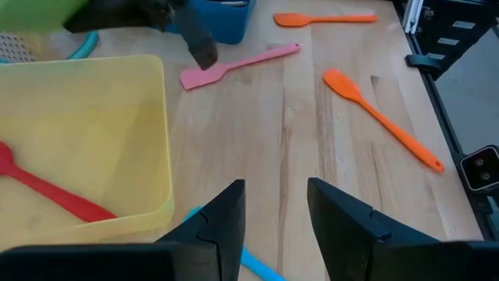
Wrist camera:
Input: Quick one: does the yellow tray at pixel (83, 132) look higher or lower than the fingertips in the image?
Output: higher
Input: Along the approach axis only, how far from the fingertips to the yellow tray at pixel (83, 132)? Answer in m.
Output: 0.188 m
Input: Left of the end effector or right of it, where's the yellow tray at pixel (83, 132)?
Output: left
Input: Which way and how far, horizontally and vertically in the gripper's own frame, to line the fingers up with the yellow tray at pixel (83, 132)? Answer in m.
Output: left by 0.211 m and down by 0.034 m
